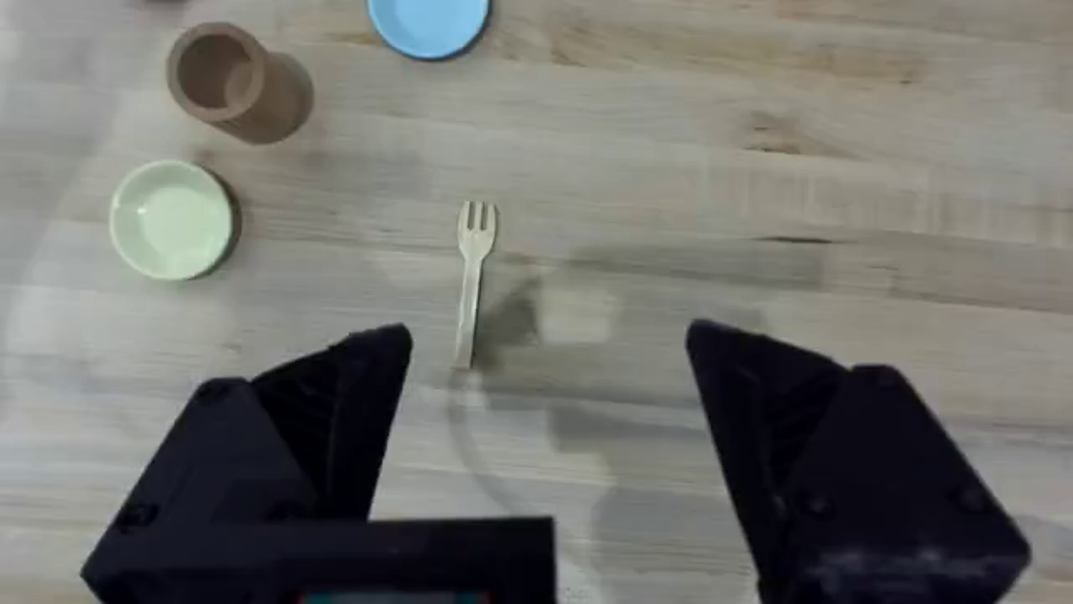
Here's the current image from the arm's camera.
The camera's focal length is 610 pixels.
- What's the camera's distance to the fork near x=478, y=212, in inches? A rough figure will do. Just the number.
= 16
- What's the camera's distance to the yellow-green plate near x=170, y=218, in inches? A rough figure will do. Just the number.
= 16
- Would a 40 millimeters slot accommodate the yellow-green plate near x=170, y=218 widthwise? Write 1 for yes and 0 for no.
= 0
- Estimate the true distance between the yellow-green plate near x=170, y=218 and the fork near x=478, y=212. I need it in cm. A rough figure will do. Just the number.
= 21
